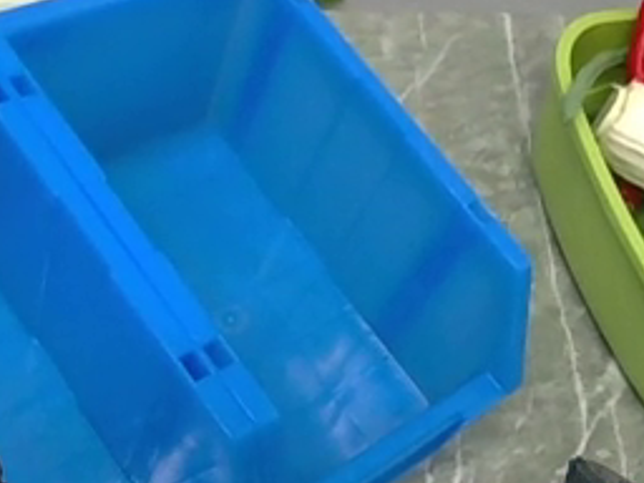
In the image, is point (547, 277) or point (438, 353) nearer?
point (438, 353)

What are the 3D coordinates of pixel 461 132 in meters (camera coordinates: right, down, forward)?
(0.086, -0.066, 0.622)

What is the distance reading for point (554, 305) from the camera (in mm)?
566

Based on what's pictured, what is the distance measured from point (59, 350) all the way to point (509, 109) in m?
0.35

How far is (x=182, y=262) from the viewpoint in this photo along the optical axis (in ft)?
1.64

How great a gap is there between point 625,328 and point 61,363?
296 millimetres

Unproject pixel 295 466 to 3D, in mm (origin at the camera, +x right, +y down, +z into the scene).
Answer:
(-12, 106, 455)

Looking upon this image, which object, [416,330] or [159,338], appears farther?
[416,330]

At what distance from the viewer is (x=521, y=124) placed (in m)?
0.64

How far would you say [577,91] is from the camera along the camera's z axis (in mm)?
539

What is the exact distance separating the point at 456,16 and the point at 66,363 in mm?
381

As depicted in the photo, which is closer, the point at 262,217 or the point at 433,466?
the point at 433,466

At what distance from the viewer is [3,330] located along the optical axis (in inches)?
17.65

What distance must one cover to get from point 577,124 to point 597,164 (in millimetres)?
27

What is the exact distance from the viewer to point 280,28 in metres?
0.48

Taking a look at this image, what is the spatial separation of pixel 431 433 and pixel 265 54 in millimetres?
203

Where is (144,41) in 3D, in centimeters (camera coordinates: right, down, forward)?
(-8.1, -9.1, 46.5)

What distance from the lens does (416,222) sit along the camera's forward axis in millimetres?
457

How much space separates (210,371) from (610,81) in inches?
13.23

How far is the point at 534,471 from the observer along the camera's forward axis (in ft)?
1.64

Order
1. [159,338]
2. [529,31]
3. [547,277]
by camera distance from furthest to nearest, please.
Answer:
1. [529,31]
2. [547,277]
3. [159,338]

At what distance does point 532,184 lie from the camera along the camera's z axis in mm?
615

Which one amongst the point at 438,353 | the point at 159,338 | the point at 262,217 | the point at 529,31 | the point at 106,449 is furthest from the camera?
the point at 529,31
